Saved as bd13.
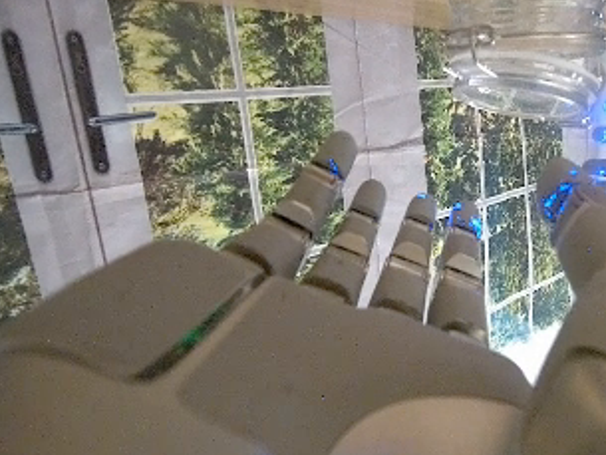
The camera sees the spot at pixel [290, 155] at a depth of 0.602 m.
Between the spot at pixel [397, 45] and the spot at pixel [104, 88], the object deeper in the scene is the spot at pixel [397, 45].
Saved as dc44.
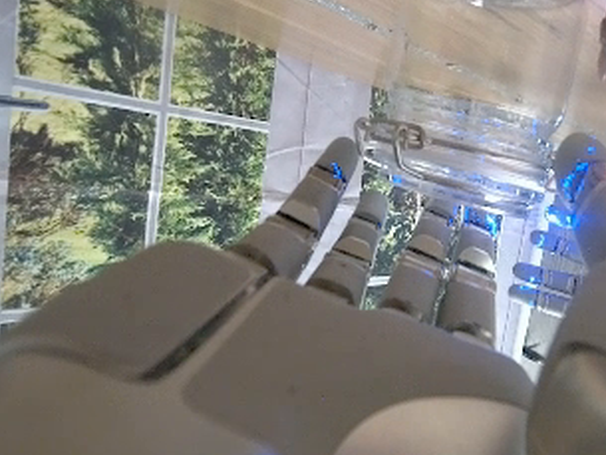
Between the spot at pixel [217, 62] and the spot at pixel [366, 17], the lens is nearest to the spot at pixel [366, 17].
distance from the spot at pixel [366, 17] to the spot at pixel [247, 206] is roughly 0.331 m
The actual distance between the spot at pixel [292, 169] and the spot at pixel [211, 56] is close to 0.157 m.
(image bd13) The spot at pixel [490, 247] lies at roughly 0.781 m from the camera.
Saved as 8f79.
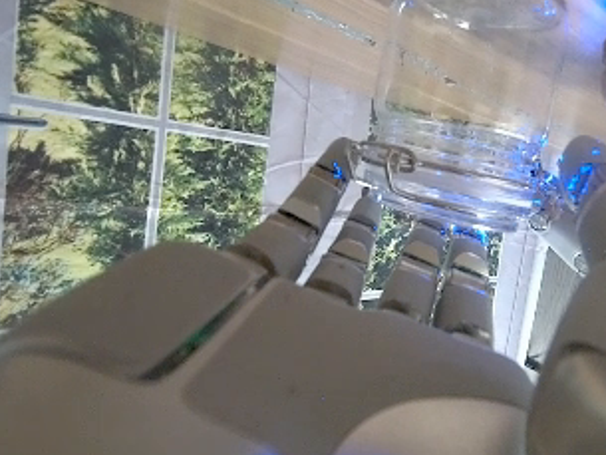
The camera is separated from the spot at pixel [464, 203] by 0.122 m.
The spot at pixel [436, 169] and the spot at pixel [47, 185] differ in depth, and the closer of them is the spot at pixel [436, 169].
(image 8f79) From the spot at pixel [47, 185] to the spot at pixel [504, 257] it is 0.774 m.
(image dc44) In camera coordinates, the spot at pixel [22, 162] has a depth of 0.486 m.
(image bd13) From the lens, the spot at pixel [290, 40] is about 0.575 m away.
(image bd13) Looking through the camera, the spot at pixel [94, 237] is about 0.539 m away.
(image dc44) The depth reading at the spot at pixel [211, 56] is 0.537 m.
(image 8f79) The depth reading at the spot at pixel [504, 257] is 0.892 m.
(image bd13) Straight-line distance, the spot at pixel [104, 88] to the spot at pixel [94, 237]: 0.141 m.
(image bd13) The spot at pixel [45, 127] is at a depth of 0.505 m.
